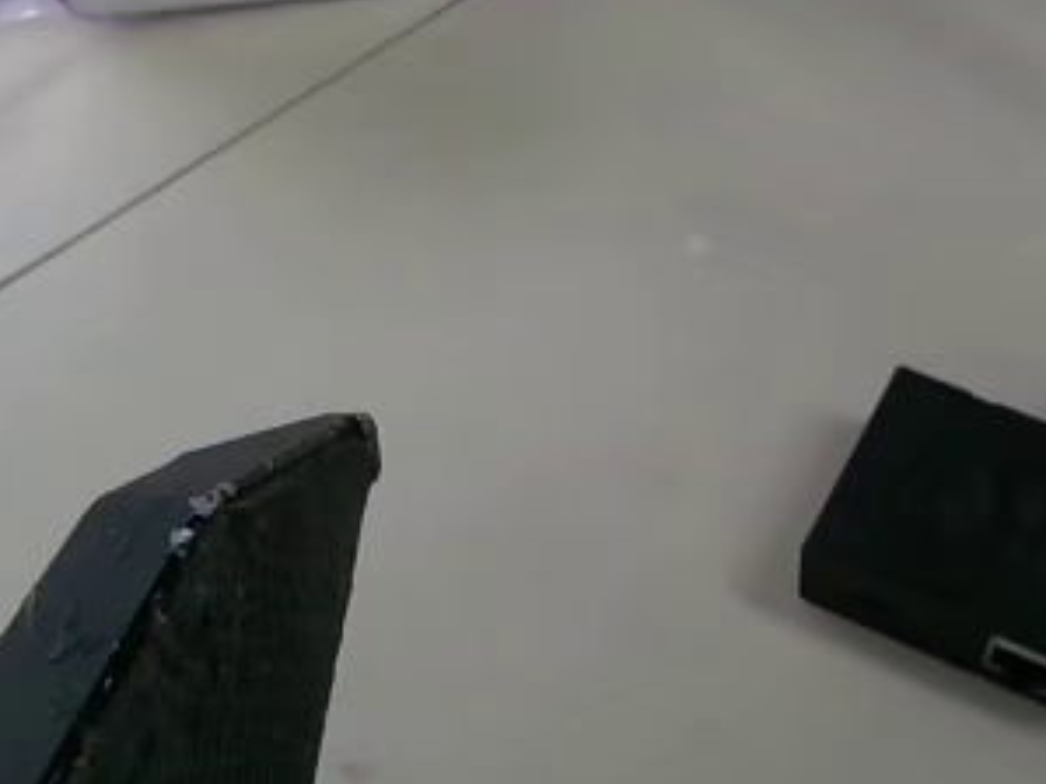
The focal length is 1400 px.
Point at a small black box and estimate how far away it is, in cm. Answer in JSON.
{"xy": [988, 537], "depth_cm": 23.2}
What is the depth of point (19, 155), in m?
0.30
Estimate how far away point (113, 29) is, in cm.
32.4
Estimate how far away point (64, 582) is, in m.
0.07
